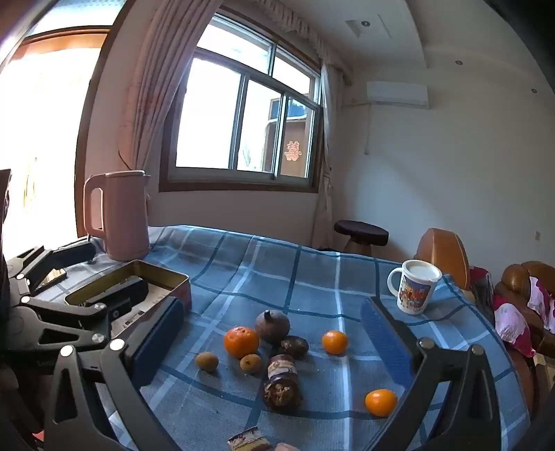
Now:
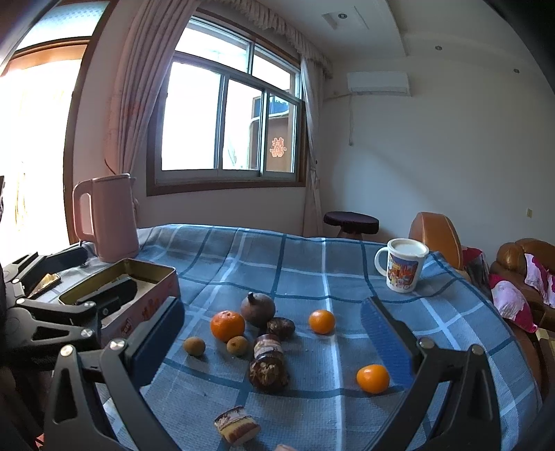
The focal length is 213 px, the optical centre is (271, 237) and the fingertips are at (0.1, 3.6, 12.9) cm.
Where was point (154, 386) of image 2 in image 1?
[164, 400]
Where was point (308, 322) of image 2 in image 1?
[321, 342]
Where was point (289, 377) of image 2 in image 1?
[302, 398]
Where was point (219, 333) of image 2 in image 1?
[233, 349]
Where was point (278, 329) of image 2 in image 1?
[292, 348]
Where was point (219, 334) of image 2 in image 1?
[233, 350]
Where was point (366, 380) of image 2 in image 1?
[374, 404]
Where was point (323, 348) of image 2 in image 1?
[335, 368]
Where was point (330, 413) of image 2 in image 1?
[339, 434]
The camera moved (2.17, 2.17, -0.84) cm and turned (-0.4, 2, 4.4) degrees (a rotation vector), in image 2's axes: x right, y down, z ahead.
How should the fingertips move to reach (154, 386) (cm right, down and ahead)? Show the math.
Match in image 1: (164, 400)
Lens distortion: too large to triangulate
Estimated depth ≈ 16.4 cm
Right of the camera ≈ -12.9 cm
Down from the camera ≈ 16.4 cm
From the fingertips = (right, down, depth) - fingertips = (-12.9, 16.4, 16.4) - (0.1, 3.6, 12.9) = (-13.0, 12.8, 3.5) cm
Between the fingers? no
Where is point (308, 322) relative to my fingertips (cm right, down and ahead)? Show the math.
Match in image 1: (321, 342)
Lens distortion: too large to triangulate
Estimated depth ≈ 29.9 cm
Right of the camera ≈ 5.7 cm
Down from the camera ≈ 12.9 cm
From the fingertips = (right, down, depth) - fingertips = (5.7, 12.9, 29.9) - (0.1, 3.6, 12.9) = (5.6, 9.3, 17.0) cm
Between the fingers? no
